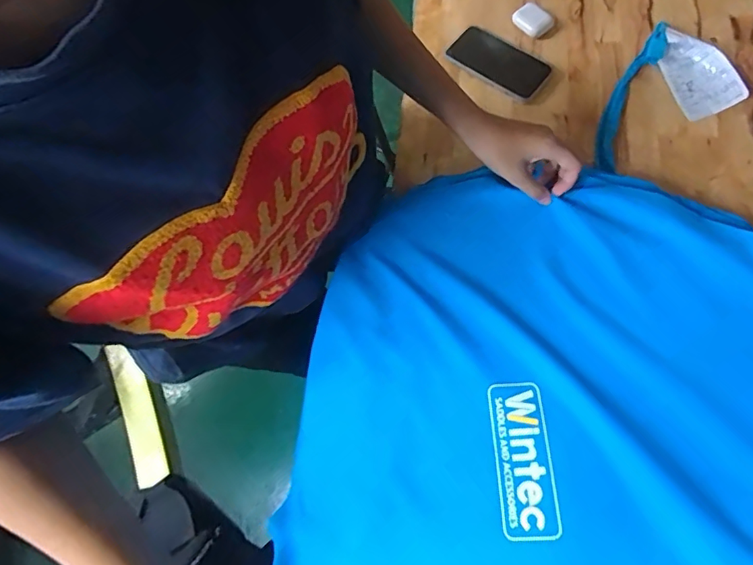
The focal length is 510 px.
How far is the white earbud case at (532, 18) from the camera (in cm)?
73.6
